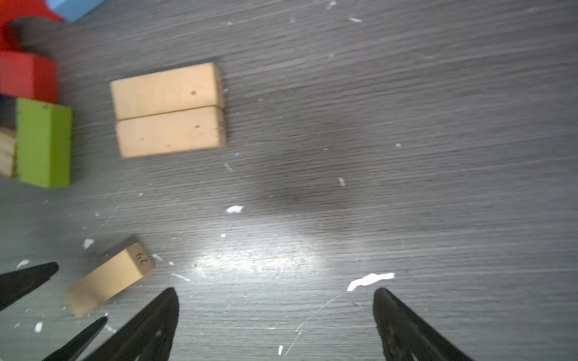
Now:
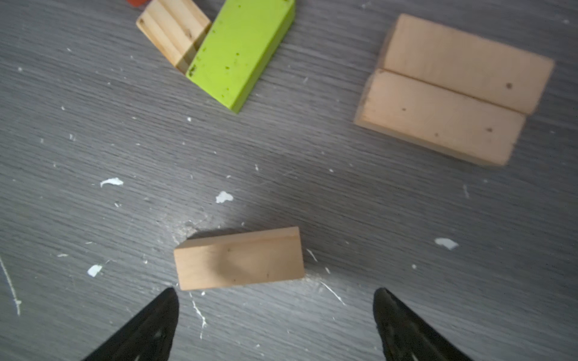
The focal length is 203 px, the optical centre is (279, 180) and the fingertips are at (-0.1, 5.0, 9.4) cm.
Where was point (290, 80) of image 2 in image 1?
[89, 148]
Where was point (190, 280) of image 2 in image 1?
[80, 308]
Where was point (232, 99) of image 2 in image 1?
[47, 181]
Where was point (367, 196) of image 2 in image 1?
[170, 201]
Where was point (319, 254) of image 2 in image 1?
[161, 254]
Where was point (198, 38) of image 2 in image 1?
[14, 153]
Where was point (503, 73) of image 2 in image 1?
[185, 87]
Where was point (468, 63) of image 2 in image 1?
[163, 91]
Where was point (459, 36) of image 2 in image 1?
[149, 77]
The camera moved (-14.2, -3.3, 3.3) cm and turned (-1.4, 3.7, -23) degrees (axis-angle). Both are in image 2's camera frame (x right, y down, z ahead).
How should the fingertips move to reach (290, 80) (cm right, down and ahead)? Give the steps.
Match in image 1: (89, 148)
Lens distortion: small
Without the rotation = (89, 148) rotated by (1.4, -3.7, 23) degrees = (93, 61)
Shift in x = 93 − 290 = -197 px
Pixels from centre = 93 − 279 = -186 px
Depth = (focal length × move right − pixels from centre × move ahead) / shift = (203 × (-14.2) − (-186) × 3.3) / (-197) = (-2882.6 − (-613.8)) / (-197) = -2268.8 / (-197) = 11.5 cm
Right of the camera ≈ 0.6 cm
Down from the camera ≈ -5.3 cm
From the fingertips = (right, down, depth) − fingertips = (0.6, -5.3, 11.5) − (-0.1, 5.0, 9.4) = (0.7, -10.3, 2.1) cm
Would the fingertips close on that exact spot? no
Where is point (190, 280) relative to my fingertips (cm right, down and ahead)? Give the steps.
Match in image 1: (80, 308)
Lens distortion: small
Without the rotation = (80, 308) rotated by (1.4, -3.7, 23) degrees = (18, 215)
Shift in x = 18 − 190 = -172 px
Pixels from centre = 18 − 279 = -261 px
Depth = (focal length × move right − pixels from centre × move ahead) / shift = (203 × (-14.2) − (-261) × 3.3) / (-172) = (-2882.6 − (-861.3)) / (-172) = -2021.3 / (-172) = 11.8 cm
Right of the camera ≈ -5.1 cm
Down from the camera ≈ 5.4 cm
From the fingertips = (right, down, depth) − fingertips = (-5.1, 5.4, 11.8) − (-0.1, 5.0, 9.4) = (-5.0, 0.4, 2.4) cm
Would the fingertips close on that exact spot? no
